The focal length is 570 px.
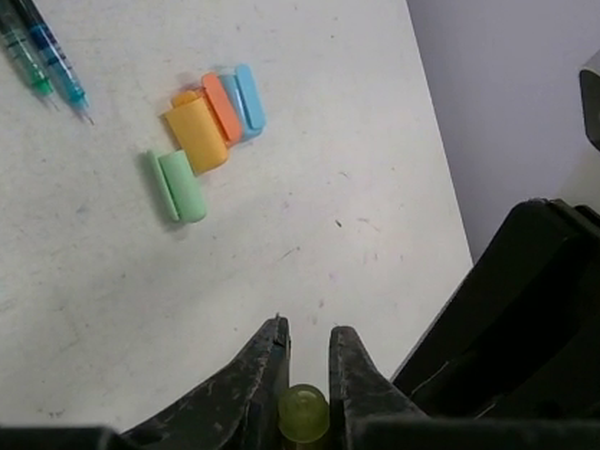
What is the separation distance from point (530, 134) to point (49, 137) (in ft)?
1.843

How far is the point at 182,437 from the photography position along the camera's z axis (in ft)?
0.239

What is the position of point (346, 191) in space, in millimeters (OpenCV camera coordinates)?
(40, -28, 487)

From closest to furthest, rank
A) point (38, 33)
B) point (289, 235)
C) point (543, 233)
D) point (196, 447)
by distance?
point (196, 447)
point (543, 233)
point (38, 33)
point (289, 235)

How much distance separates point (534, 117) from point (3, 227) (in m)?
0.593

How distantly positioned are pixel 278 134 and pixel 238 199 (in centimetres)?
7.1

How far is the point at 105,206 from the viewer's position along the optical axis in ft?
0.965

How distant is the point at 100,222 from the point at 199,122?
82 mm

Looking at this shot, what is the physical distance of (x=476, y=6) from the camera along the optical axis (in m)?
0.656

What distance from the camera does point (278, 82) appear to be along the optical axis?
1.412 ft

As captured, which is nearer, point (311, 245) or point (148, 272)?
point (148, 272)

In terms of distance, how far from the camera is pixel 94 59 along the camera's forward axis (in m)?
0.303

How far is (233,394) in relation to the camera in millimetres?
93

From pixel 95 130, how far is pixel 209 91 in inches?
2.96

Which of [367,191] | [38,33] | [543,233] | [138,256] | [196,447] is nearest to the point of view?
[196,447]

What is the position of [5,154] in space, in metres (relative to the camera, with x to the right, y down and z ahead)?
(-0.129, -0.031, 0.257)

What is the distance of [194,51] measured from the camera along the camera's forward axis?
364 mm

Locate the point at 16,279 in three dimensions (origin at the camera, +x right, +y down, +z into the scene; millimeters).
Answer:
(-124, 24, 252)

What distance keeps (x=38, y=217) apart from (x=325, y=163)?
25.1cm

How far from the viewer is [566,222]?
0.169m

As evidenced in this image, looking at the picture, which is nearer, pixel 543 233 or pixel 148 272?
pixel 543 233

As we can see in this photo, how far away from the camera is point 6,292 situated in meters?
0.247

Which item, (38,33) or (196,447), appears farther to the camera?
(38,33)
